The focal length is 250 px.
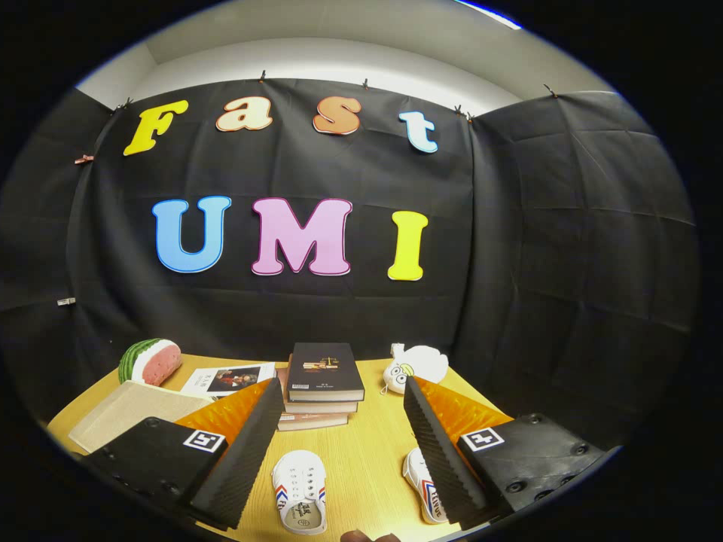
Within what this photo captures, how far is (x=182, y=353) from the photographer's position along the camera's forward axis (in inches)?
29.70

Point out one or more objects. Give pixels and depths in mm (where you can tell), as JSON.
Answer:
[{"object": "beige mat", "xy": [130, 412]}, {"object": "wooden table", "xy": [364, 459], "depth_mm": 347}, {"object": "white plush toy", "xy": [415, 366], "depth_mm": 617}, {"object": "magazine", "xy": [228, 379], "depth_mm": 524}, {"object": "watermelon-slice toy", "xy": [149, 360], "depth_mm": 447}]

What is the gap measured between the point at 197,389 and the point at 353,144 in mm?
1094

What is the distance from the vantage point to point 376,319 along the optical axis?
98.8 cm

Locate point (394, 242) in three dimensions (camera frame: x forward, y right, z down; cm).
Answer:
(97.2, 13.1, -13.3)

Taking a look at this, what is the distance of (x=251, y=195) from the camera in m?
0.796

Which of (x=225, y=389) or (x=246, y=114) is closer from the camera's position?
(x=225, y=389)

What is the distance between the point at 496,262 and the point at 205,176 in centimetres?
128.1

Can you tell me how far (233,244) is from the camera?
799mm

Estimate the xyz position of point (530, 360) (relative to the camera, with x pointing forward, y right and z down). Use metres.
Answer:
(0.818, 0.740, 0.432)

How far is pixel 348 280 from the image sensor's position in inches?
36.85

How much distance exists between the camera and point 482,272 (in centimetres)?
106.1

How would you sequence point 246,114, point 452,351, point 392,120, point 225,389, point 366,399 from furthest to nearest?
point 452,351
point 392,120
point 246,114
point 366,399
point 225,389

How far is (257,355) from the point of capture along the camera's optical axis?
0.857m

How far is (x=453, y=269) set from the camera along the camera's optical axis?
1.076m

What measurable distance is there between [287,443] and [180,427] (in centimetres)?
47.7

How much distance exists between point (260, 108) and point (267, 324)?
1.019m
